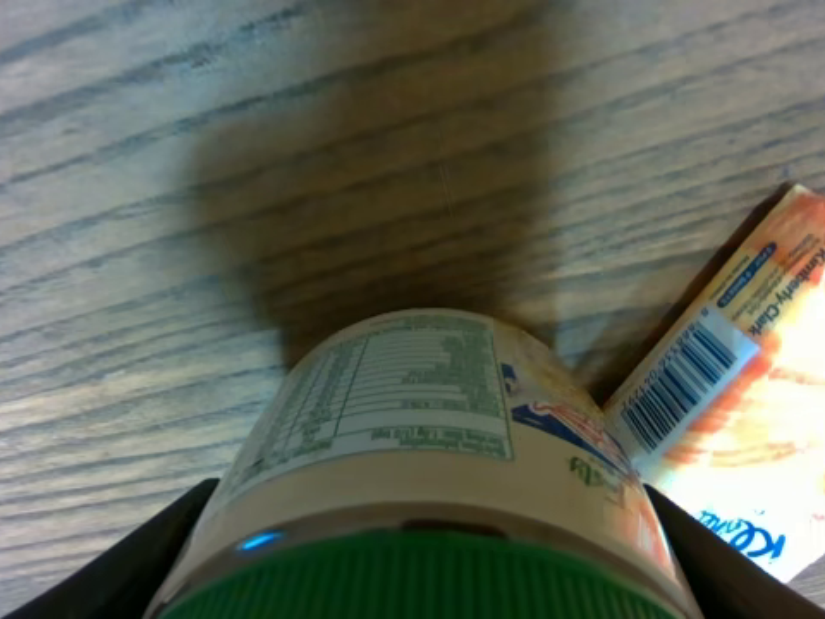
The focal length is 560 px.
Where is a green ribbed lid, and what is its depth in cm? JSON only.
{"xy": [428, 575], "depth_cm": 5.3}
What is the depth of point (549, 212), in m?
0.106
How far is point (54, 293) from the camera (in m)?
0.107
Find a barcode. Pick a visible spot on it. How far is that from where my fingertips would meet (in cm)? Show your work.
Where the fingertips would meet: at (432, 512), depth ≈ 9.5 cm
Barcode: at (710, 349), depth ≈ 10.8 cm
Ahead = object depth − fingertip depth = 10.8 − 9.5 = 1.3 cm
Right of the fingertips ≈ 5.4 cm
Down from the fingertips ≈ -2.7 cm
Straight-line distance = √(ahead² + right² + down²) = √(1.3² + 5.4² + (-2.7)²) = 6.2 cm
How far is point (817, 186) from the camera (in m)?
0.108
